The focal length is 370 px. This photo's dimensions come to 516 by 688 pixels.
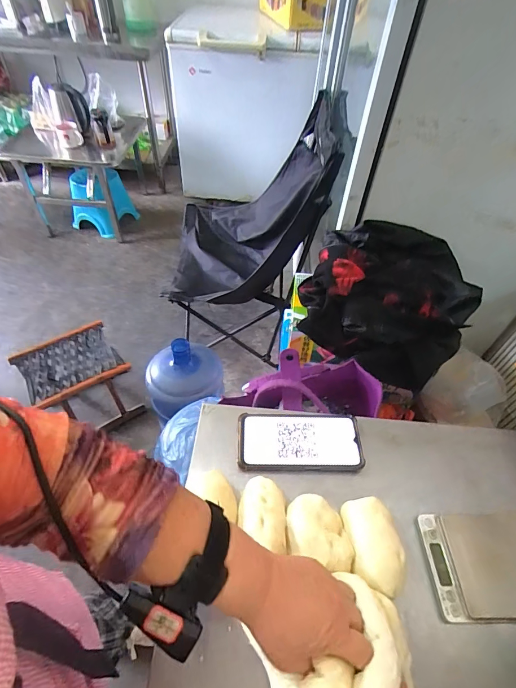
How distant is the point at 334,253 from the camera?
85.0 centimetres

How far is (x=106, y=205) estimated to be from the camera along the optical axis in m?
1.970

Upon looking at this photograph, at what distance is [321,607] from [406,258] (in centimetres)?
76.1

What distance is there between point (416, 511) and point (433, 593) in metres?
0.084

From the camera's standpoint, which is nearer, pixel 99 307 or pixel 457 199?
pixel 457 199

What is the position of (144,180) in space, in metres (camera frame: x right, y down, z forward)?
(-0.774, -1.115, 2.486)

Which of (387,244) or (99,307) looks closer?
(387,244)

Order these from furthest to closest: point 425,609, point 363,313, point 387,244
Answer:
point 387,244 > point 363,313 > point 425,609

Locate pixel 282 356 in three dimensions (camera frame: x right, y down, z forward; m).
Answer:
(0.042, 0.022, 0.625)

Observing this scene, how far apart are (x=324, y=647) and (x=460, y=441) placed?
330 millimetres

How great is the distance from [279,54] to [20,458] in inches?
94.49

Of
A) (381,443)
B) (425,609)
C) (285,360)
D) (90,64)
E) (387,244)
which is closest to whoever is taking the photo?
(425,609)

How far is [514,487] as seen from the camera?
477mm

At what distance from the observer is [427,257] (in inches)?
33.99

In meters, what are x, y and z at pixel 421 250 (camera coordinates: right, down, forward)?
(0.383, -0.219, 0.858)

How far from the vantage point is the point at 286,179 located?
54.38 inches

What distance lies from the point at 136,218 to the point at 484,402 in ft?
7.077

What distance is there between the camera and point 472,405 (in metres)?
0.834

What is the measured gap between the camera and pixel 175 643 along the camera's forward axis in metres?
0.298

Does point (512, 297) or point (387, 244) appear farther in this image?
point (512, 297)

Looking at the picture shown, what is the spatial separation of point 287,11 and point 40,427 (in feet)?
8.551

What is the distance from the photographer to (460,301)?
0.786m

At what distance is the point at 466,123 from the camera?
0.695 m
